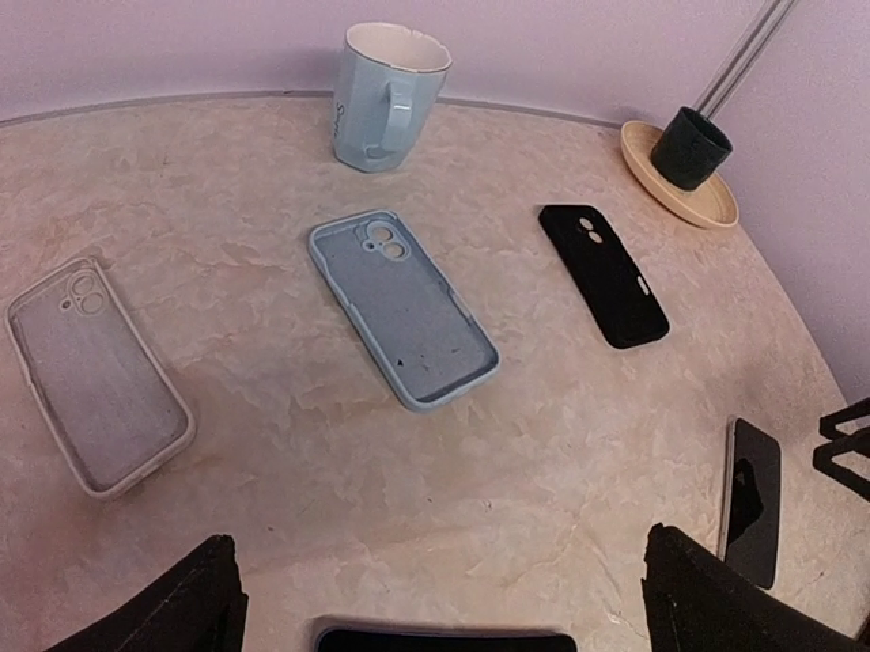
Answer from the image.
Input: To touch the mug and then the phone, should the gripper travel to the left or right?
Output: right
Input: Suppose someone nudged the phone closer to the gripper. In the camera's view, would it shift left or right?
Output: left
Input: Which of the image's two halves, right or left, should you print if you want the black case at (604, 273) in the print?
Output: right
Input: Taking image rows numbered from the bottom, is the row of the mug minus the row of the phone negative or positive?
Output: positive
Input: Which vertical line of a 3x3 composition grid lies closer to the black case at (604, 273): left or right?
Output: right
Input: If objects were handed over in order from the top of the image to the bottom, which of the mug or the phone would be handed over last?
Output: the phone
